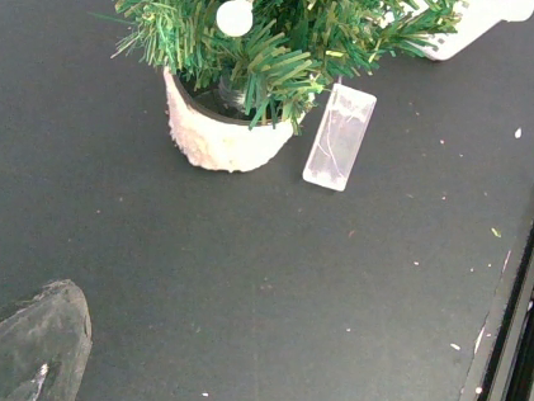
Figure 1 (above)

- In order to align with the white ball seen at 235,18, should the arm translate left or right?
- Left
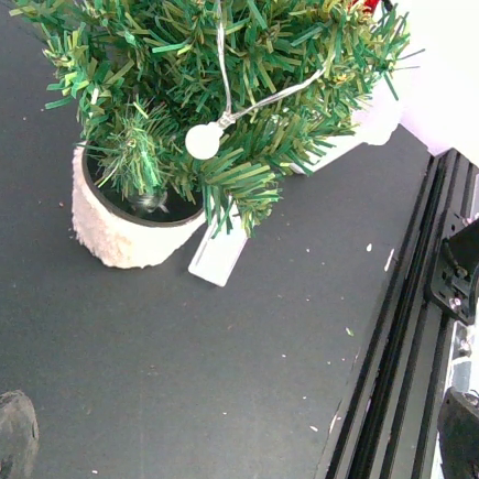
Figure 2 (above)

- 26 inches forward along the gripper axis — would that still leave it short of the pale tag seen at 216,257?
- No
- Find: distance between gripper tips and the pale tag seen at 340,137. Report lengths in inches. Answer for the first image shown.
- 11.1 inches
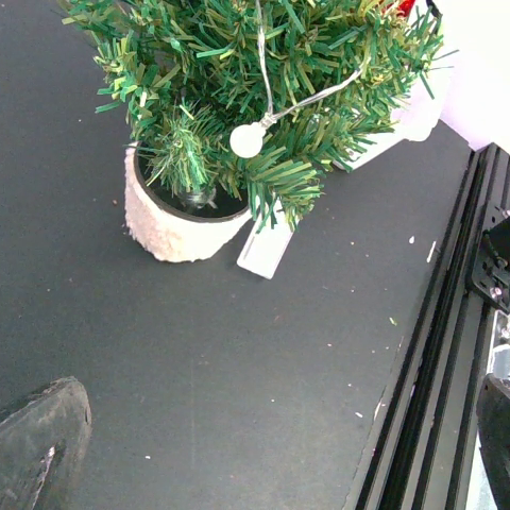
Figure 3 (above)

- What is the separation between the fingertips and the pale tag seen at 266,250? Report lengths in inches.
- 11.9 inches
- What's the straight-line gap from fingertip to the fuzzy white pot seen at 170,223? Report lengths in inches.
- 8.4 inches
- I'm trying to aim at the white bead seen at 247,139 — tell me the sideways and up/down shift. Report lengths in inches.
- Left by 0.8 inches, up by 1.4 inches
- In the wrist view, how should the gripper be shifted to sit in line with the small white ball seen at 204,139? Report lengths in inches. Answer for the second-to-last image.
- Left by 0.7 inches, up by 1.5 inches
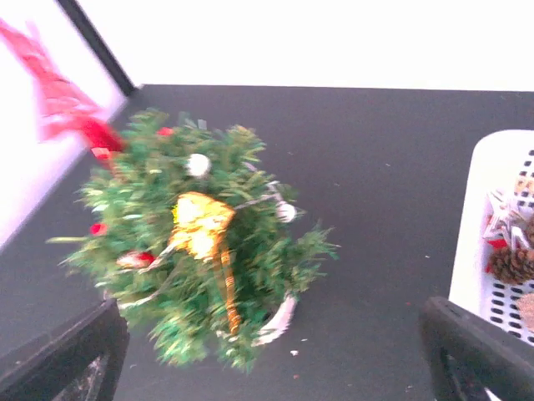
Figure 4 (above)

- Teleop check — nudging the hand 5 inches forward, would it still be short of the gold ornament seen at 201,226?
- No
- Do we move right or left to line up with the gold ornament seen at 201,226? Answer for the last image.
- Left
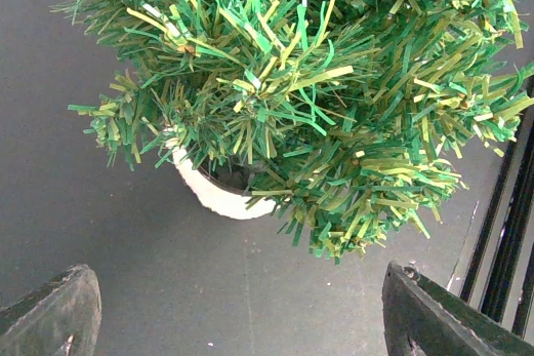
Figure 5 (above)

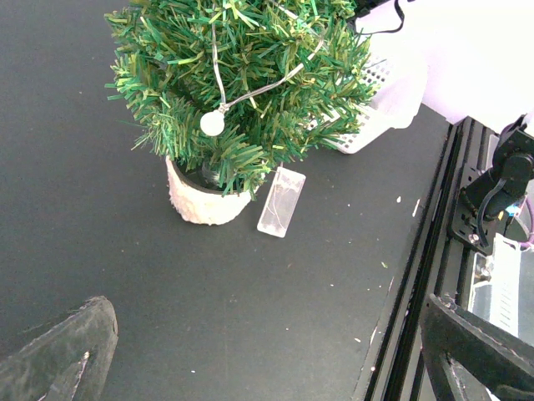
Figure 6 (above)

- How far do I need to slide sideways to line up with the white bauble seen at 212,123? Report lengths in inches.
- Left by 1.5 inches
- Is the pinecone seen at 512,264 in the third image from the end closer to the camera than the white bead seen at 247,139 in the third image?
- No
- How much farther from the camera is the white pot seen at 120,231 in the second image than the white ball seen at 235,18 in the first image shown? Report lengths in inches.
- 2.9 inches
